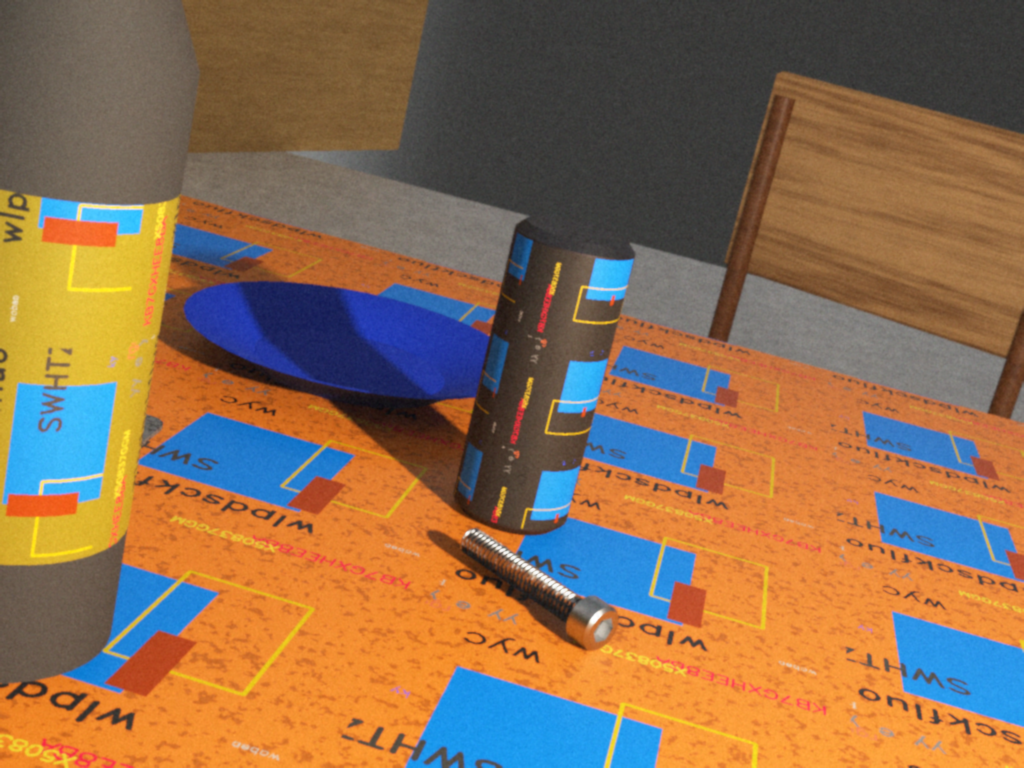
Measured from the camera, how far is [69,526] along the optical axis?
0.42 meters

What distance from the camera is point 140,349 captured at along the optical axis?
421 mm

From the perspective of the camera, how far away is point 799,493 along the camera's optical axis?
0.77 m

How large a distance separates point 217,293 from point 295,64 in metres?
4.53

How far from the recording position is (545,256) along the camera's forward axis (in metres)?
0.59

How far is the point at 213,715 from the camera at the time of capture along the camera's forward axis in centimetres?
44.2

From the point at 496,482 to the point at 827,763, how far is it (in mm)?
190

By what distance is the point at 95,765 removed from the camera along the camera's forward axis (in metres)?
0.41

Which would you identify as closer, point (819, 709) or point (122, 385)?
point (122, 385)

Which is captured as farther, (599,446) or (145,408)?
(599,446)

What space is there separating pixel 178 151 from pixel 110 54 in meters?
0.04

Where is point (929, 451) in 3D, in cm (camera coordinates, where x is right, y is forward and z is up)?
(26.4, 90.2, -4.3)

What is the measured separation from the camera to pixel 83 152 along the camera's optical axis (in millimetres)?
382

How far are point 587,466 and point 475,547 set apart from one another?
164 mm

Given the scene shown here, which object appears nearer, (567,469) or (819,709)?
(819,709)

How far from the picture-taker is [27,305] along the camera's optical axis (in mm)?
391

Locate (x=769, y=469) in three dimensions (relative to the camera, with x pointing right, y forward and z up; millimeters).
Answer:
(144, 795, -48)
